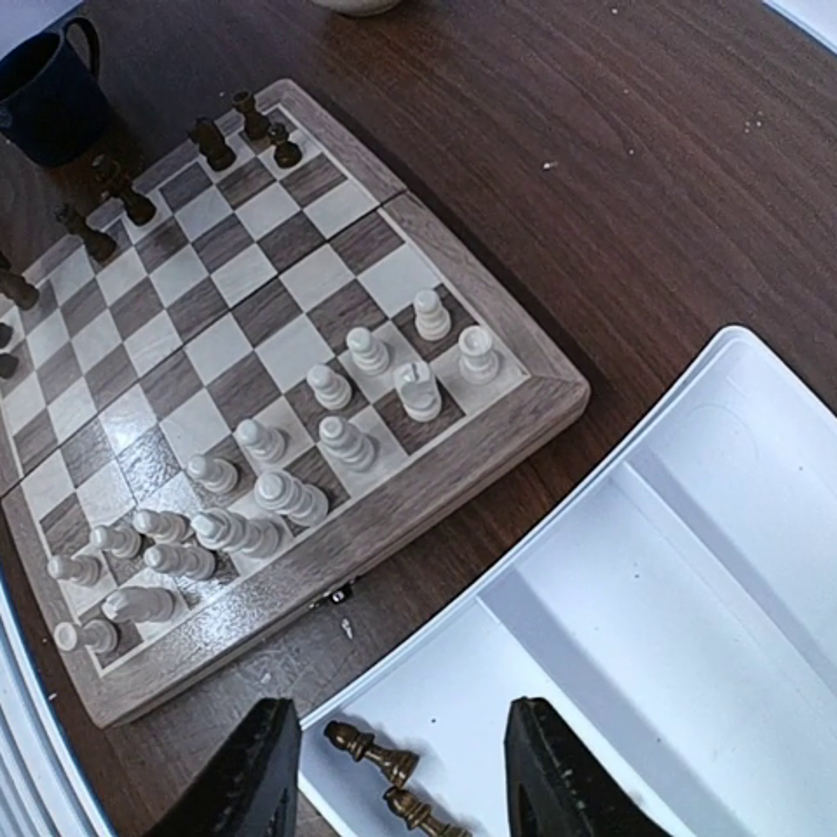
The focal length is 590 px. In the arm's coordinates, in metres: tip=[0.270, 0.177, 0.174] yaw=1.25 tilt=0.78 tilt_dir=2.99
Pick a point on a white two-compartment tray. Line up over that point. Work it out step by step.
White two-compartment tray: at (722, 611)
Going straight down, the gripper lands at: (464, 665)
Error right in the picture ≈ 0.118 m
Error up in the picture ≈ 0.014 m
Picture right, in the arm's axes = (cos(yaw), sin(yaw)) = (cos(1.25), sin(1.25)) = (0.315, 0.949)
Picture up, in the arm's axes = (-sin(yaw), cos(yaw)) = (-0.949, 0.315)
Move = error right × picture right + error up × picture up = 0.118 × (0.315, 0.949) + 0.014 × (-0.949, 0.315) = (0.024, 0.116) m
Target = tip + move = (0.270, 0.177) + (0.024, 0.116) = (0.294, 0.293) m
Length of the move = √(0.024² + 0.116²) = 0.118 m
Lined up before moving (within 0.02 m)? 0.118 ≥ 0.02, so no
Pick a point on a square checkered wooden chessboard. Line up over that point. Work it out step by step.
Square checkered wooden chessboard: at (176, 340)
Going straight down, the gripper lands at: (464, 665)
Error right in the picture ≈ -0.139 m
Error up in the picture ≈ 0.158 m
Picture right, in the arm's axes = (cos(yaw), sin(yaw)) = (cos(1.25), sin(1.25)) = (0.315, 0.949)
Picture up, in the arm's axes = (-sin(yaw), cos(yaw)) = (-0.949, 0.315)
Move = error right × picture right + error up × picture up = -0.139 × (0.315, 0.949) + 0.158 × (-0.949, 0.315) = (-0.194, -0.082) m
Target = tip + move = (0.270, 0.177) + (-0.194, -0.082) = (0.076, 0.095) m
Length of the move = √((-0.194)² + (-0.082)²) = 0.211 m
Lined up before moving (within 0.02 m)? 0.211 ≥ 0.02, so no
